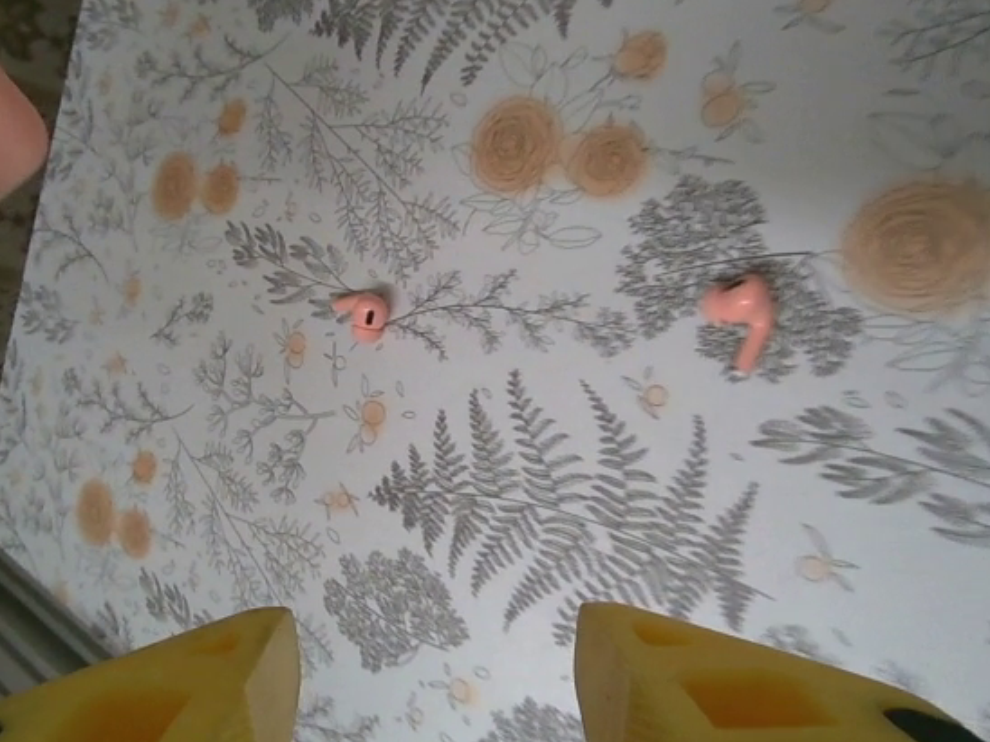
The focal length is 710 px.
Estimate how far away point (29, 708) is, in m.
0.066
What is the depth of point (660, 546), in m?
0.248
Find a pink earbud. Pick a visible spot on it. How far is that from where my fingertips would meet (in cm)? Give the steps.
Where the fingertips would meet: pixel (436, 636), depth ≈ 9.3 cm
Pink earbud: pixel (741, 300), depth ≈ 22.6 cm
Forward = object depth - fingertip depth = 22.6 - 9.3 = 13.3 cm
Right of the fingertips ≈ 10.0 cm
Down from the fingertips ≈ -5.7 cm
Total distance = √(forward² + right² + down²) = √(13.3² + 10.0² + (-5.7)²) = 17.6 cm
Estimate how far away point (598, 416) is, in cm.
26.2
